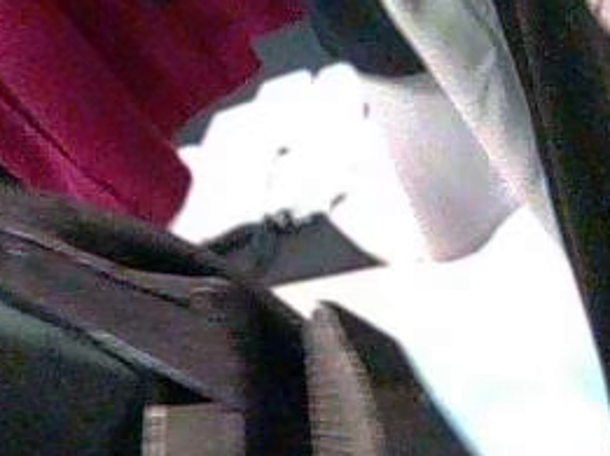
camera to pixel (162, 347) distance pls
a. 0.042 m b. 0.063 m c. 0.140 m d. 0.094 m
Answer:
d
Give me the range from the camera to pixel (225, 426).
a. 0.040 m b. 0.082 m
Answer:
b
How far into the scene is pixel (29, 365), counting from the camera?
a. 0.014 m b. 0.051 m c. 0.026 m d. 0.098 m
Answer:
d
Compute the norm of the vector from pixel (162, 347) to pixel (223, 347).
Answer:
0.006 m.
